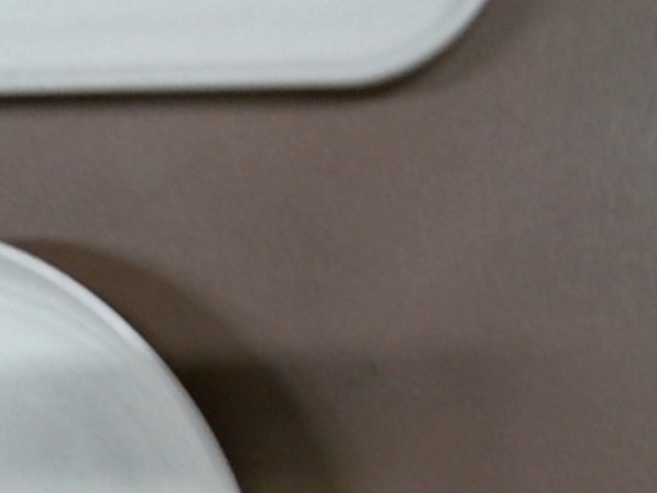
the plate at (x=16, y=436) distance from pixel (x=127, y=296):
4.6 cm
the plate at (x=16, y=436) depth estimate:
18.5 cm
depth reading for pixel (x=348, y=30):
17.8 cm
